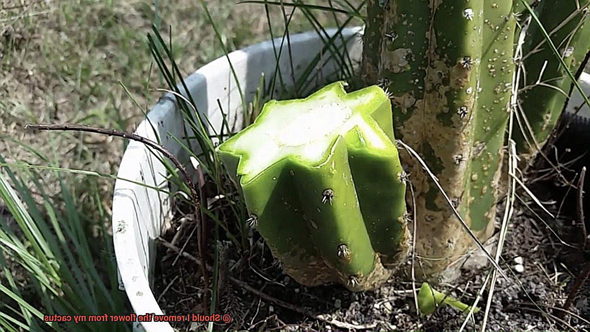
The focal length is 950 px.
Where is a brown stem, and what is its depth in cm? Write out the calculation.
Location: (150, 145)
Edge pixels: (39, 123), (207, 274)
Span in the image = sqrt((207 - 39)^2 + (274 - 123)^2) = 226 px
Real span: about 13.0 cm
Depth = focal length * real span / span in the image = 950 * 13.0 / 226 = 54.6 cm
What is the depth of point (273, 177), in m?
0.52
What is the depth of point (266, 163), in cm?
51.5
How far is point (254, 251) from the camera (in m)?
0.67
